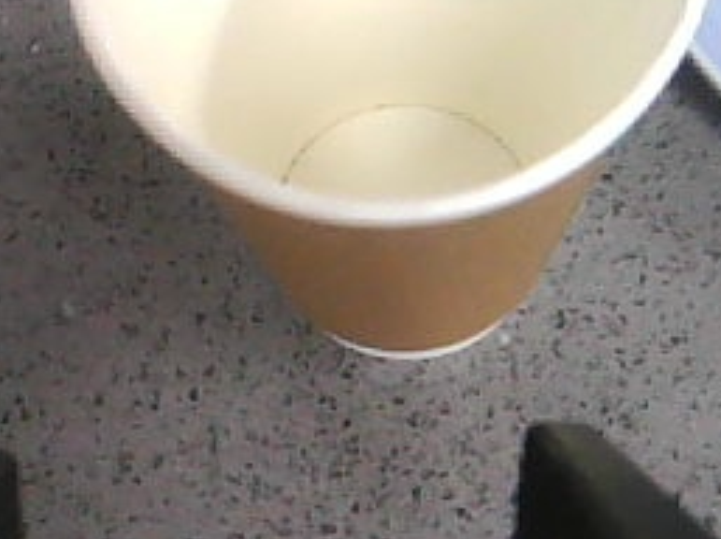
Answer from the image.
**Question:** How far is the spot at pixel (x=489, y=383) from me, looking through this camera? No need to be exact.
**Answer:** 0.30 metres.

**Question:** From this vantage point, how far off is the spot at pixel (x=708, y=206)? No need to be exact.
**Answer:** 0.31 metres.

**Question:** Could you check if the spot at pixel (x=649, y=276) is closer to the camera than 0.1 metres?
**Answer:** No.

